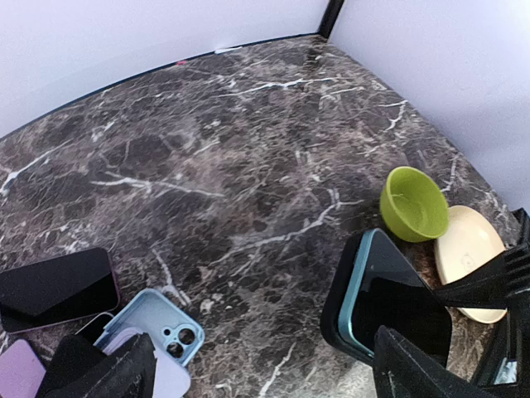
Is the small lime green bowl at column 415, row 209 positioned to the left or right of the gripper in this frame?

Going by the photo, right.

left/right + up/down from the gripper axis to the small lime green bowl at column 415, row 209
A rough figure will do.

The gripper should go 23 cm to the right and 8 cm down.

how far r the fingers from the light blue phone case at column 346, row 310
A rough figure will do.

Looks like 5 cm.

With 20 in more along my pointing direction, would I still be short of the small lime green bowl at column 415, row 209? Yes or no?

no

